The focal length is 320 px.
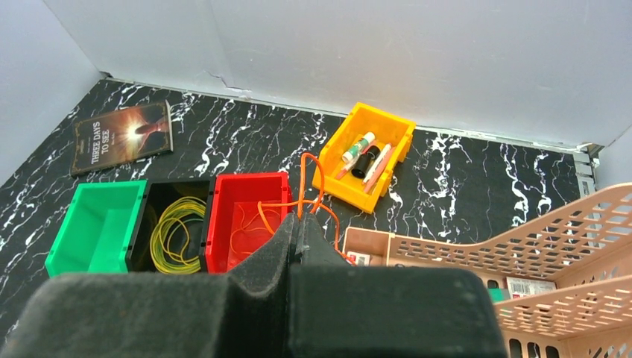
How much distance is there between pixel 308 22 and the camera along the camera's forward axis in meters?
0.583

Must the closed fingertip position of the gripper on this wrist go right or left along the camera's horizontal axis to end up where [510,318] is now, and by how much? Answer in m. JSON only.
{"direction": "right", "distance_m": 0.255}

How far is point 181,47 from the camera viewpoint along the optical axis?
71.0 centimetres

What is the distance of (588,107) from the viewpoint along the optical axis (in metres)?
0.568

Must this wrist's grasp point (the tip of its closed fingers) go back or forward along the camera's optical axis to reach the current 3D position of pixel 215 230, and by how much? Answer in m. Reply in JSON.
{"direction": "forward", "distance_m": 0.344}

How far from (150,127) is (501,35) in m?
0.699

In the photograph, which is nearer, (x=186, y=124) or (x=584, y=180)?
(x=584, y=180)

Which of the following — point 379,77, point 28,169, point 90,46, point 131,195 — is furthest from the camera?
point 90,46

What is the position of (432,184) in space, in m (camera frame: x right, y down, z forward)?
(0.217, 0.004, 0.603)

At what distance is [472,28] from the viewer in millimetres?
515

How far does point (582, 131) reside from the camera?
2.008ft

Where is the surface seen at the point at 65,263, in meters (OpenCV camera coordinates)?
(-0.394, 0.127, 0.500)

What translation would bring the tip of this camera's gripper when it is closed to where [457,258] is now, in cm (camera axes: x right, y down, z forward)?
(21.9, 9.6, 33.2)

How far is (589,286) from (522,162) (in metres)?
0.396

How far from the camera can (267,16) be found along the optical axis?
59.5cm

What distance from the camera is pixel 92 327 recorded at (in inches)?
1.18

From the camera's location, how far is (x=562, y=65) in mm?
522

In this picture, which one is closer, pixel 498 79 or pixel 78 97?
pixel 498 79

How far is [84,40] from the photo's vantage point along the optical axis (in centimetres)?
77.3

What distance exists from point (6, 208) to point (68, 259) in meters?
0.258

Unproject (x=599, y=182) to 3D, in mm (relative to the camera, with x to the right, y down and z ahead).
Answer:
(519, 0, 586)

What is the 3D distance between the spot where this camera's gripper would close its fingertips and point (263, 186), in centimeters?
41.9

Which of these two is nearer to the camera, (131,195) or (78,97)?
(131,195)

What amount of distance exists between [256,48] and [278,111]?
0.139m

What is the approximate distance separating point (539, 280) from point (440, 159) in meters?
0.263

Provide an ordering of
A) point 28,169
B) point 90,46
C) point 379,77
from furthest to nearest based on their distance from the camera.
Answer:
point 90,46 → point 28,169 → point 379,77

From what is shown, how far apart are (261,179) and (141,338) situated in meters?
0.520
